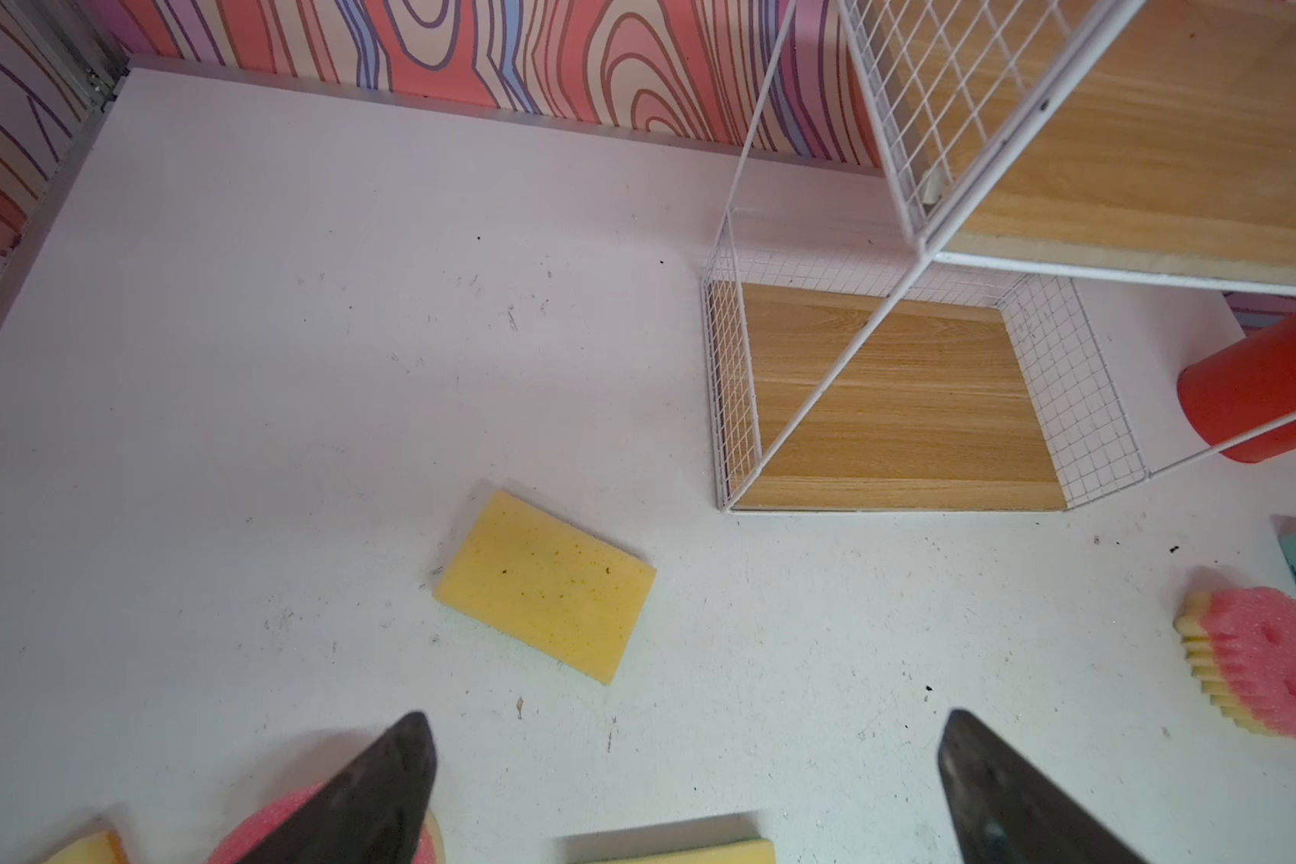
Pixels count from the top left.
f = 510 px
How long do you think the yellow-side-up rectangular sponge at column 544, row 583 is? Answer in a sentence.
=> From one end to the other, the yellow-side-up rectangular sponge at column 544, row 583 is roughly 11.2 cm.
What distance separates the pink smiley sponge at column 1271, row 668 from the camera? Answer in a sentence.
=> Measured from the camera, the pink smiley sponge at column 1271, row 668 is 36.8 cm away.
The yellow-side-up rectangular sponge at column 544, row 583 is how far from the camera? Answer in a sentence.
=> The camera sees the yellow-side-up rectangular sponge at column 544, row 583 at a depth of 31.0 cm.
